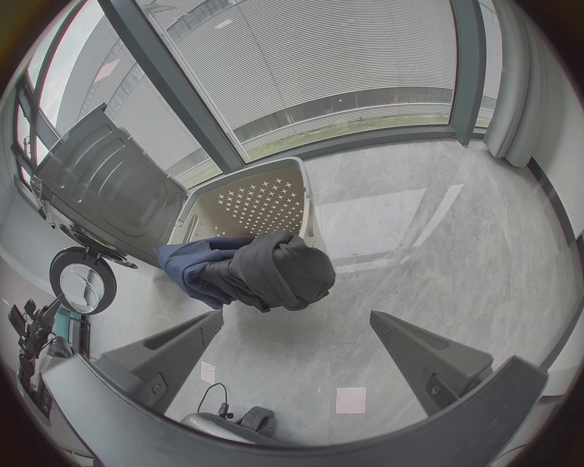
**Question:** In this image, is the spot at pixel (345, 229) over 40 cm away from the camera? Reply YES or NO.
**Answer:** YES

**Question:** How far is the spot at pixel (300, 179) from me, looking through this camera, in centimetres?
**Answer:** about 38.8 cm

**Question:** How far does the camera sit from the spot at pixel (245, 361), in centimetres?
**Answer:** about 46.9 cm

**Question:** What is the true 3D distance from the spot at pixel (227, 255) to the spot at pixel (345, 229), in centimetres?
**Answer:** about 43.9 cm

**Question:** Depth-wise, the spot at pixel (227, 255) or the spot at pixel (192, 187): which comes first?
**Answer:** the spot at pixel (227, 255)

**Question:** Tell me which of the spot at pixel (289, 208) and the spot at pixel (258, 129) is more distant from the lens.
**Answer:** the spot at pixel (258, 129)

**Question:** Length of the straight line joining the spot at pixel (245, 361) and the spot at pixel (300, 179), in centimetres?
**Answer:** about 63.8 cm

